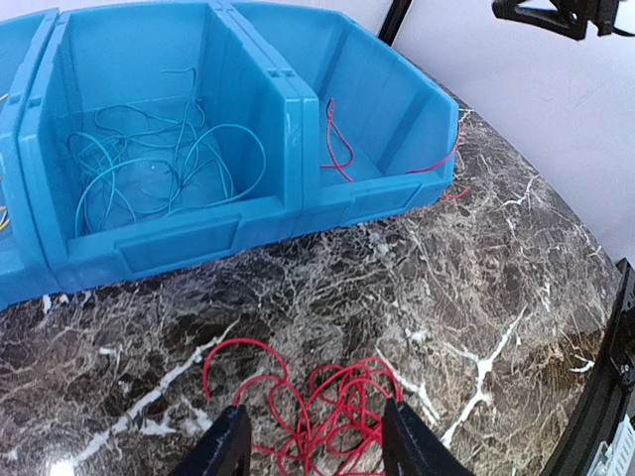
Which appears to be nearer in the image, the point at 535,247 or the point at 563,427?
the point at 563,427

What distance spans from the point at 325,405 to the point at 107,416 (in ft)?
0.43

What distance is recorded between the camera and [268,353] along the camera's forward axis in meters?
0.21

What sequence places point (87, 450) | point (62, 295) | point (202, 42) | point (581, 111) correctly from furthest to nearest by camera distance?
point (581, 111) > point (202, 42) > point (62, 295) > point (87, 450)

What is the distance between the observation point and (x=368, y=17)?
2.186 ft

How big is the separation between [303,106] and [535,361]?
0.966ft

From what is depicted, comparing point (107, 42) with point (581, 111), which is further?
point (581, 111)

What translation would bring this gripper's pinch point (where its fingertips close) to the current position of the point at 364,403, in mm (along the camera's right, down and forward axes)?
(33, 50, 106)

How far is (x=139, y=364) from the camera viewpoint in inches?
6.97

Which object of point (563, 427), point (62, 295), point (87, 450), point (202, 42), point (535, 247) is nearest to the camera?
point (87, 450)

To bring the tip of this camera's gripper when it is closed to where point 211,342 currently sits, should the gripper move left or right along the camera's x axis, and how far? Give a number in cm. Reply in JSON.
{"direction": "left", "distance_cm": 6.3}

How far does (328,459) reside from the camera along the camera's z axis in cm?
17.3

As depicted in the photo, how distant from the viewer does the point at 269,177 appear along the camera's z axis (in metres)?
0.21

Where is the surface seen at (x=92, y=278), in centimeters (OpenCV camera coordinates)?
(-12.2, 2.2, 16.5)

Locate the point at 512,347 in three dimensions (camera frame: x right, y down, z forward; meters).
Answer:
(0.182, 0.097, 0.258)

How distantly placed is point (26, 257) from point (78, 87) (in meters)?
0.22

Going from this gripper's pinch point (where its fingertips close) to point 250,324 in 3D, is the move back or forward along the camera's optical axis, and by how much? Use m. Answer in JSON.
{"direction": "forward", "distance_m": 0.121}

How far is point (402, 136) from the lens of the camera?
0.30 meters

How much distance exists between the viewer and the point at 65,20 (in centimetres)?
19.1

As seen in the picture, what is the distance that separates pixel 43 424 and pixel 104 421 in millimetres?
41

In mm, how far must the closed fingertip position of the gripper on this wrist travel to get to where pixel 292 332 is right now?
127

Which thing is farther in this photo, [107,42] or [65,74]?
[107,42]

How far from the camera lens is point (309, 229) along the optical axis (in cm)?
23.7

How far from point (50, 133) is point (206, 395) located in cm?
17.3

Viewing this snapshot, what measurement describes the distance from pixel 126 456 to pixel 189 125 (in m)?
0.28

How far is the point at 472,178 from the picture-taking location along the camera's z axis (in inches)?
15.79

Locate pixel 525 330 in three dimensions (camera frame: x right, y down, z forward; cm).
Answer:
(20.8, 8.8, 27.5)
